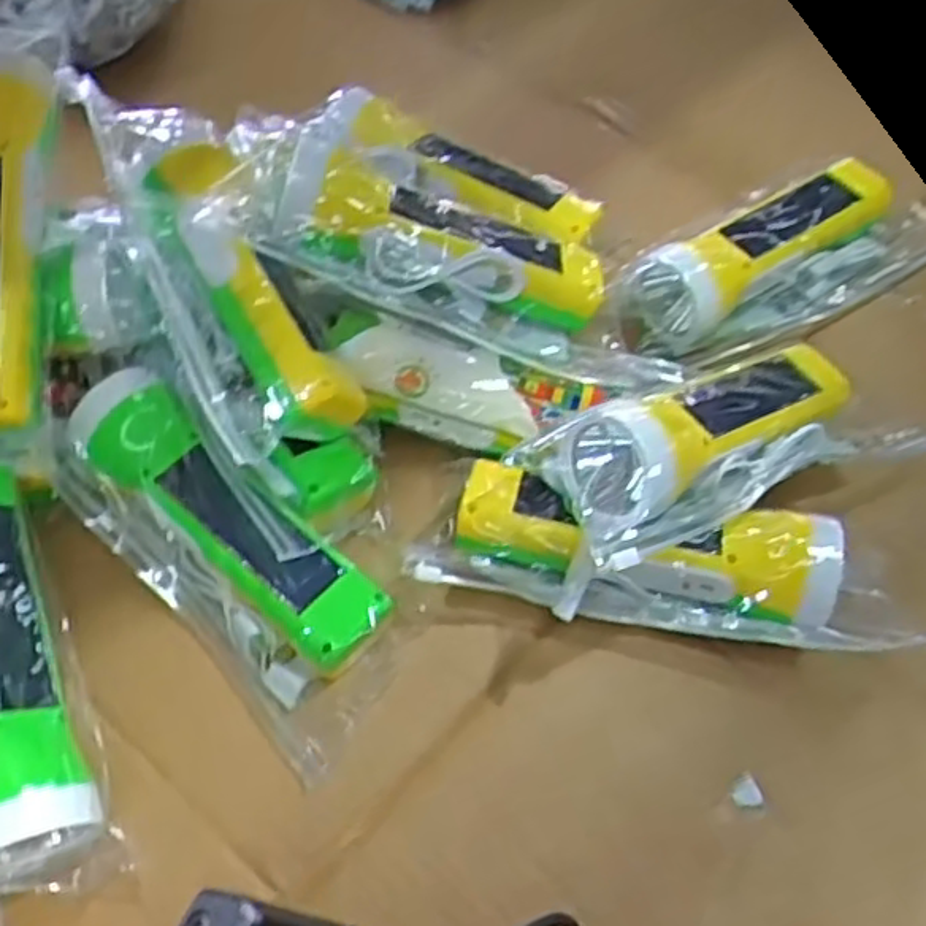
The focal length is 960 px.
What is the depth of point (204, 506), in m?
0.404
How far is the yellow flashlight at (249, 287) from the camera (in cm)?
44.5
